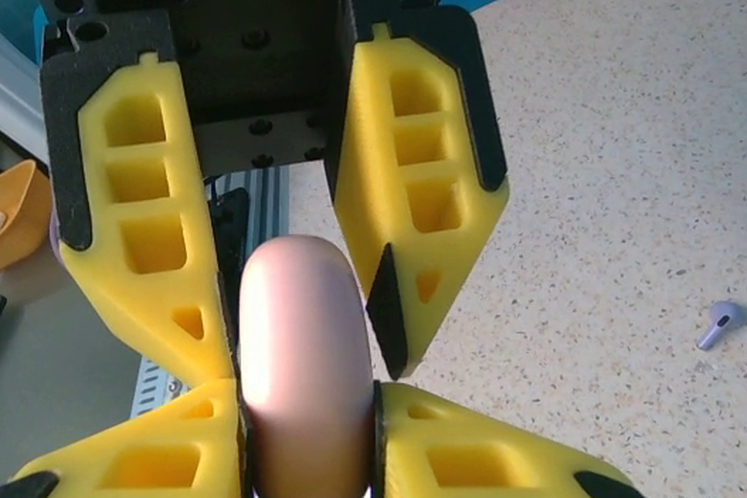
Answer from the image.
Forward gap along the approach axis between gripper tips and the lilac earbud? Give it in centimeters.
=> Roughly 19.2 cm
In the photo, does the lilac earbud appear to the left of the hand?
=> No
